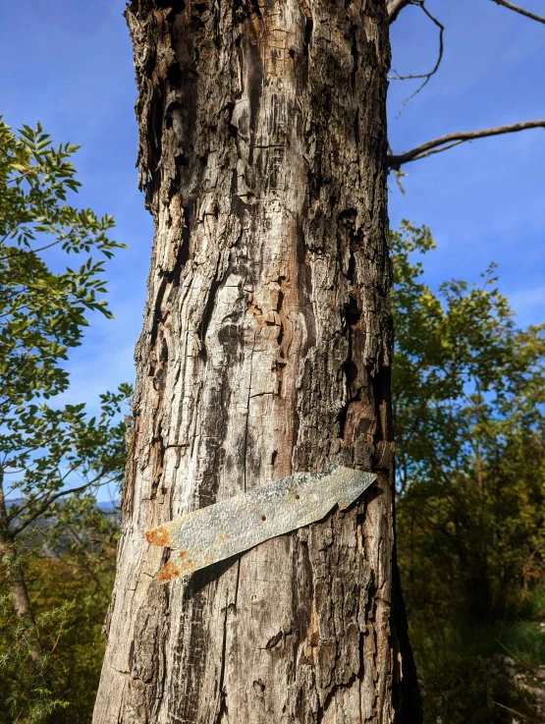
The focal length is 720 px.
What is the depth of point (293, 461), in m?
0.931
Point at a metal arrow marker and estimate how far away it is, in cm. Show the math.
Pixel: (254, 518)
Edges: (158, 573), (372, 473)
Size in pixels = sqrt((372 - 158)^2 + (573 - 473)^2) = 236 px
Actual size ≈ 30.0 cm
Depth = focal length * actual size / size in pixels = 720 * 30.0 / 236 = 91.5 cm
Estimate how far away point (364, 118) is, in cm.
110.9
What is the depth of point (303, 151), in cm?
104.1
